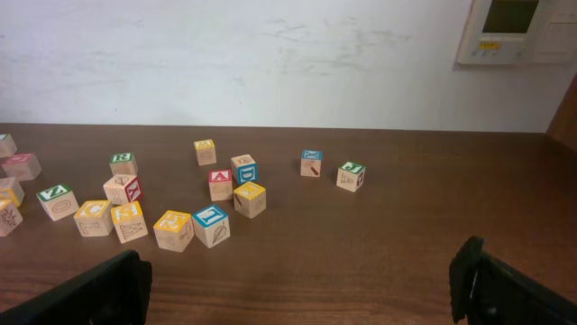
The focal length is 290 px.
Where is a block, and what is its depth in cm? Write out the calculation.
Pixel: (173, 227)
Opposite edges: (153, 226), (194, 235)
Size in pixels = √((194 - 153)² + (235 - 226)²) = 42 px
Physical size ≈ 4.5 cm
Depth = focal length × physical size / size in pixels = 290 × 4.5 / 42 = 31.1 cm
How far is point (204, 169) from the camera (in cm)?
47.9
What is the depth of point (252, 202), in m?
0.365
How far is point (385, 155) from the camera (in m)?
0.533
